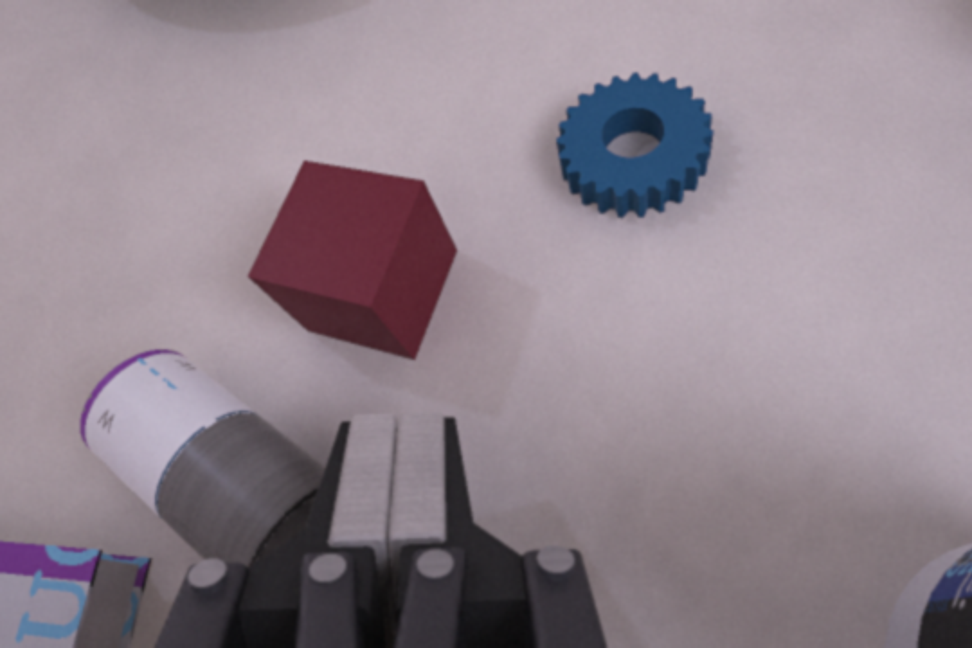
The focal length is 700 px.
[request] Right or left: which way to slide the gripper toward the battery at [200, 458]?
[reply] left
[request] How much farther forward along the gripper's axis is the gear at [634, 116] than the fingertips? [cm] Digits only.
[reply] 5.7
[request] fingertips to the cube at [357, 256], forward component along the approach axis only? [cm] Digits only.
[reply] 2.2
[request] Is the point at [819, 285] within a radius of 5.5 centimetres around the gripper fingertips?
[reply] no
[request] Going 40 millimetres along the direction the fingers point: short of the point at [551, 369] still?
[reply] no
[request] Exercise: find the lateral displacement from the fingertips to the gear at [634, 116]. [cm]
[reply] right 5.0
